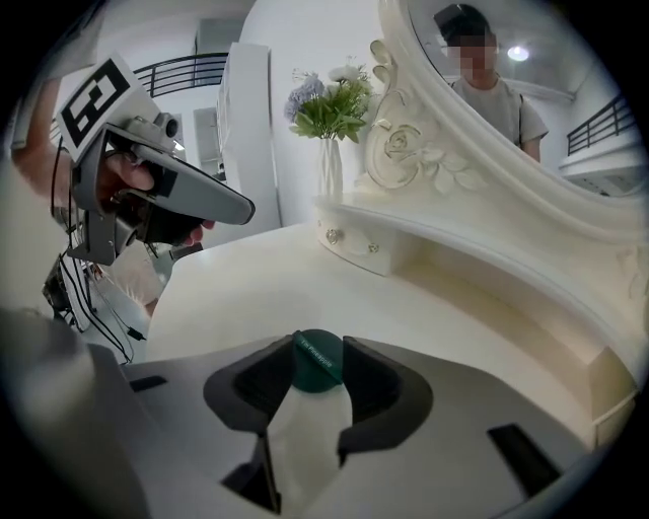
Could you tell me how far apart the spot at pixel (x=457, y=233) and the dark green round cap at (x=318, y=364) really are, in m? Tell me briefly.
approx 0.165m
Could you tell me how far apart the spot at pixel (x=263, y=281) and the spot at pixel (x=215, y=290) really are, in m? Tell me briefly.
approx 0.073m
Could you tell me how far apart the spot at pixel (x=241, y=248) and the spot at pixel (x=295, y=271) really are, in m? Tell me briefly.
approx 0.159m
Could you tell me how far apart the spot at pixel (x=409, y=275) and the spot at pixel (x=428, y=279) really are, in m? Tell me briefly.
approx 0.030m
